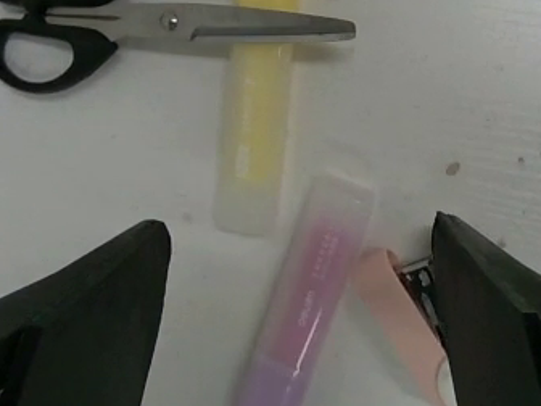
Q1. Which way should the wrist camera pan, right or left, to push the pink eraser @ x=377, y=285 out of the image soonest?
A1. Left

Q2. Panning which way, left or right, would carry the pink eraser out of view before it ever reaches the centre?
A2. Left

